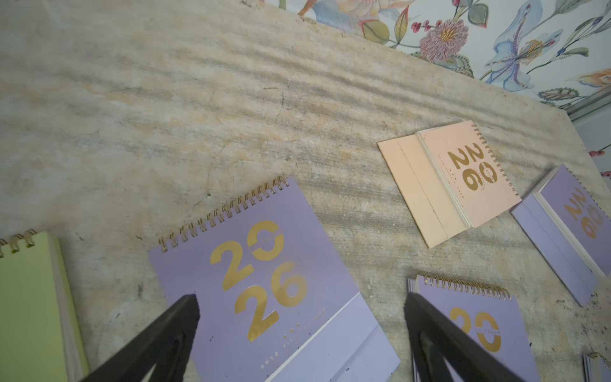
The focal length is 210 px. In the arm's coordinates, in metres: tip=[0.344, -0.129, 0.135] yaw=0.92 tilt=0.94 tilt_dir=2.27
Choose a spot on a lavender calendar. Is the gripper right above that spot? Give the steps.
Lavender calendar: pixel (257, 261)
Where the gripper would land: (266, 300)
Offset right in the picture ≈ -0.011 m
Offset up in the picture ≈ 0.031 m
Picture right, in the arm's axes = (cos(yaw), sin(yaw)) = (cos(0.92), sin(0.92)) = (0.606, 0.796)
Picture up, in the arm's axes = (-sin(yaw), cos(yaw)) = (-0.796, 0.606)
Move = offset right × picture right + offset up × picture up = -0.011 × (0.606, 0.796) + 0.031 × (-0.796, 0.606) = (-0.031, 0.010) m
New position = tip + move = (0.344, -0.129) + (-0.031, 0.010) = (0.313, -0.119) m
Distance to move = √((-0.031)² + 0.010²) = 0.033 m
Lined up (within 0.02 m)? 0.033 ≥ 0.02, so no
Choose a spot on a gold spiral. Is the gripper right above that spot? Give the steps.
Gold spiral: pixel (217, 216)
Where the gripper would land: (266, 300)
Offset right in the picture ≈ -0.053 m
Offset up in the picture ≈ 0.069 m
Picture right, in the arm's axes = (cos(yaw), sin(yaw)) = (cos(0.92), sin(0.92)) = (0.606, 0.796)
Picture up, in the arm's axes = (-sin(yaw), cos(yaw)) = (-0.796, 0.606)
Move = offset right × picture right + offset up × picture up = -0.053 × (0.606, 0.796) + 0.069 × (-0.796, 0.606) = (-0.087, 0.000) m
New position = tip + move = (0.344, -0.129) + (-0.087, 0.000) = (0.257, -0.129) m
Distance to move = √((-0.087)² + 0.000²) = 0.087 m
Lined up (within 0.02 m)? 0.087 ≥ 0.02, so no
